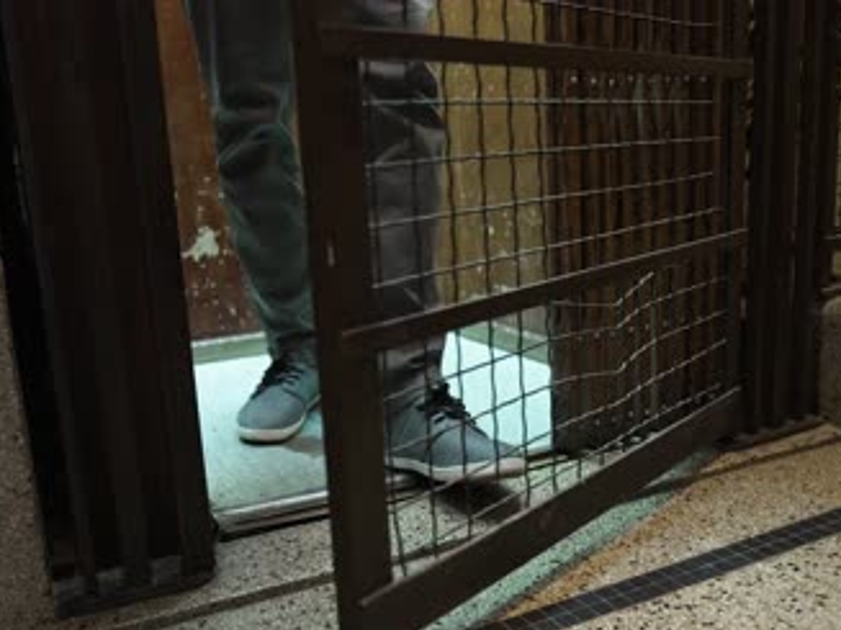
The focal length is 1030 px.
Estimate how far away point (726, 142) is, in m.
2.12
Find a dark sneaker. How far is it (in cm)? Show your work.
Pixel: (448, 443)
Endpoints: (392, 420), (523, 471)
Size in pixels = sqrt((523 - 392)^2 + (471 - 420)^2) = 141 px
Real size: about 28.2 cm
Depth = focal length * real size / size in pixels = 1030 * 28.2 / 141 = 206.0 cm
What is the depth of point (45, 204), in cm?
162.3
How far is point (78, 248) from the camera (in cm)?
165.0
